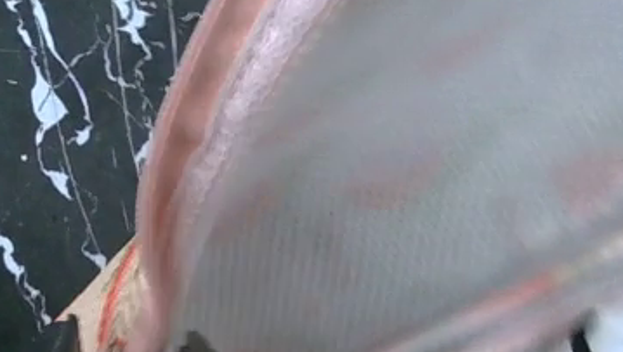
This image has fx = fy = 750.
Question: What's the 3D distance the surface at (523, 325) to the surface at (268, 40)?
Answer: 12.8 centimetres.

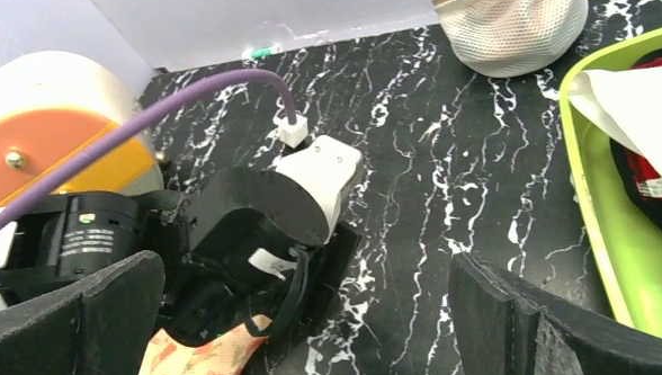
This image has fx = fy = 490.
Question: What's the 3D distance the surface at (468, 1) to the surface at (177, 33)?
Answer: 60.2 centimetres.

